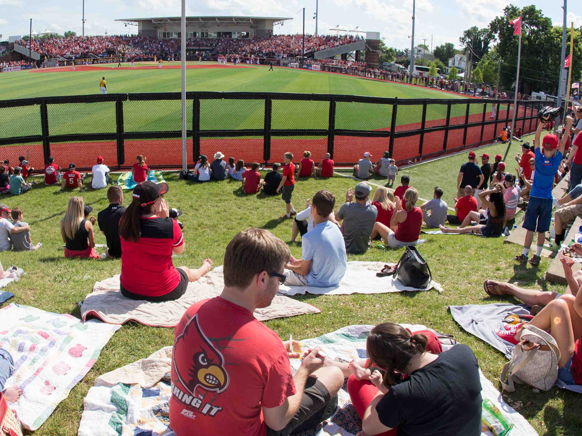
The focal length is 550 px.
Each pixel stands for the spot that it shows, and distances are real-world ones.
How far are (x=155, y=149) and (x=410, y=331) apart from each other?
42.0ft

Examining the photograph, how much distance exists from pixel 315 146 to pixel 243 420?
1499 cm

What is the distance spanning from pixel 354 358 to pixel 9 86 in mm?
48427

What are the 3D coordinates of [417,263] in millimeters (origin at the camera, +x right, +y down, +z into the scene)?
(1479, 544, 6694)

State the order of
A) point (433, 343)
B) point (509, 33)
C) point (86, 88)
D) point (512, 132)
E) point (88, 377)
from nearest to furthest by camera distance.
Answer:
1. point (433, 343)
2. point (88, 377)
3. point (512, 132)
4. point (86, 88)
5. point (509, 33)

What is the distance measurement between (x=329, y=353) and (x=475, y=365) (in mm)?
1732

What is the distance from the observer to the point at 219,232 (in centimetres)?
1121

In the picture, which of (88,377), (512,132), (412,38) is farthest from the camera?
(412,38)

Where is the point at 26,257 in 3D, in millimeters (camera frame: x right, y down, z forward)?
(-4324, 642, 8513)

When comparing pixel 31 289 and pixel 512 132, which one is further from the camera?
pixel 512 132

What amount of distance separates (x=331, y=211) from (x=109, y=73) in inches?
2044

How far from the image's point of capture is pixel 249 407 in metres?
2.85

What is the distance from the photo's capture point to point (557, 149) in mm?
8308

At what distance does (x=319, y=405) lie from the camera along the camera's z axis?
11.9 ft

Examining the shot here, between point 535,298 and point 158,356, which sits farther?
point 535,298

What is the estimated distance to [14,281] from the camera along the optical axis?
6.43 metres

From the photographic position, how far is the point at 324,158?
1569 cm

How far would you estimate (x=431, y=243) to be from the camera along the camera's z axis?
952 cm

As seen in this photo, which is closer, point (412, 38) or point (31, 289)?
point (31, 289)

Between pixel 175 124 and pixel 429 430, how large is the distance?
51.2ft

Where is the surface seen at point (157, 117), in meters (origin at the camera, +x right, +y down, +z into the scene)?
(-5.02, -3.77, 20.09)

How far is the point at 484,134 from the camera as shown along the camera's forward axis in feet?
87.2

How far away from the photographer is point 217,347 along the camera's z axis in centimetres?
273
